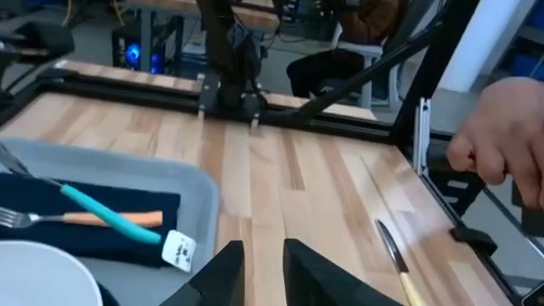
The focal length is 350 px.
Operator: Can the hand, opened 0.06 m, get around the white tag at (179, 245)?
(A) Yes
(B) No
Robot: (A)
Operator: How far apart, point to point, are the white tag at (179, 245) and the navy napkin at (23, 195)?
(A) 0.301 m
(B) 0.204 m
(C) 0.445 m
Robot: (B)
